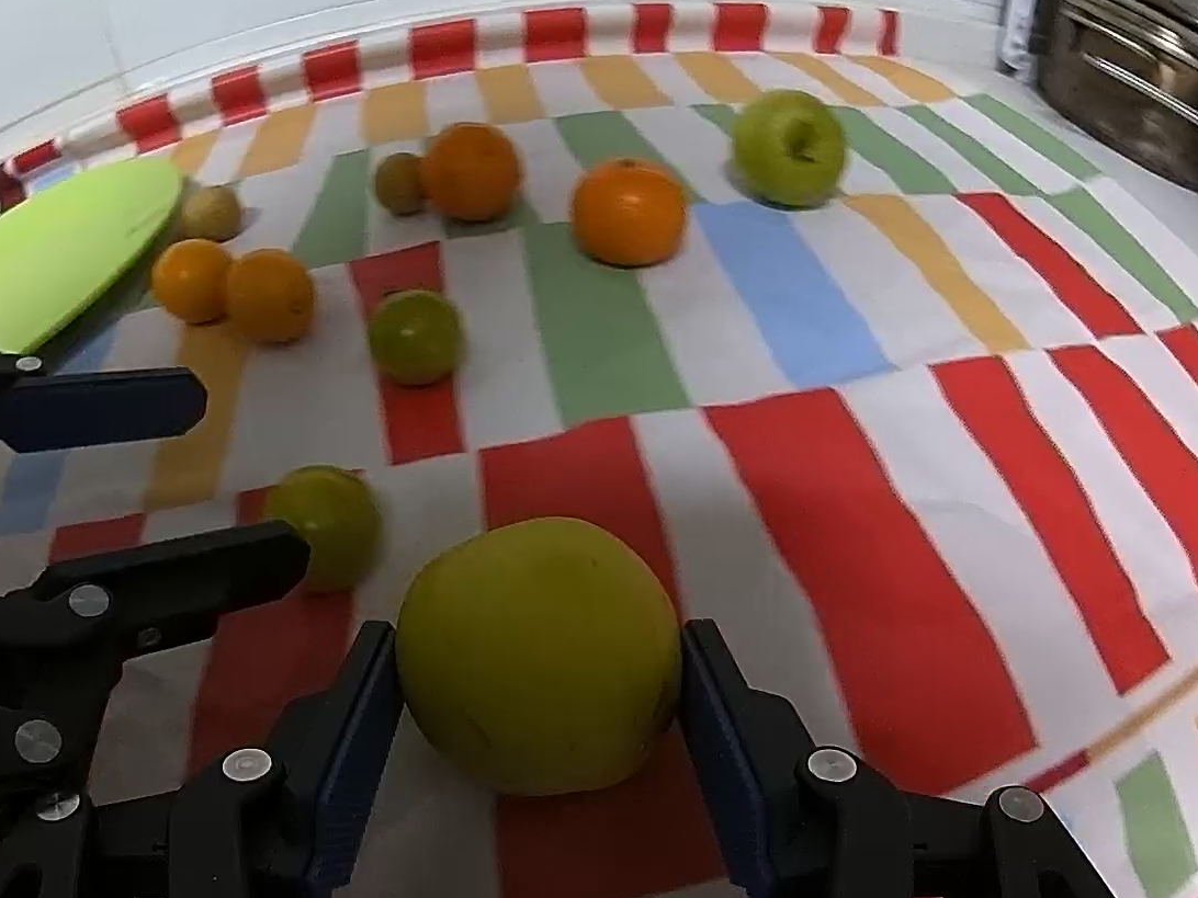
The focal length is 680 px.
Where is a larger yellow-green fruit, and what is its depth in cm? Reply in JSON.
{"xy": [537, 646], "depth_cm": 9.6}
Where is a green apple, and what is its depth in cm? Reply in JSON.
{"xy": [787, 136], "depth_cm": 23.0}
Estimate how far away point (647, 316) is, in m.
0.213
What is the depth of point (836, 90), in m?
0.362
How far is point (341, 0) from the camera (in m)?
0.366
